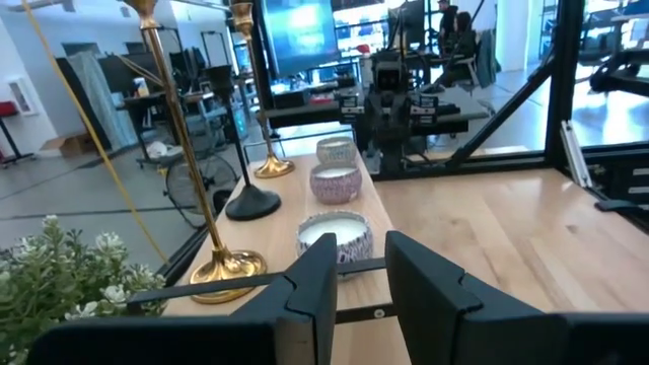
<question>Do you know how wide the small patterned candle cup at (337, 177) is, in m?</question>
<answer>0.059m.</answer>
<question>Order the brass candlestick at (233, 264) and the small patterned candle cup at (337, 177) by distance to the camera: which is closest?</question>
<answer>The brass candlestick.</answer>
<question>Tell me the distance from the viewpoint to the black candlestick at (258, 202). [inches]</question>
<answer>15.3in.</answer>
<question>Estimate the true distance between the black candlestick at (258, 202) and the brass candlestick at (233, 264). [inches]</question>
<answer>4.9in.</answer>
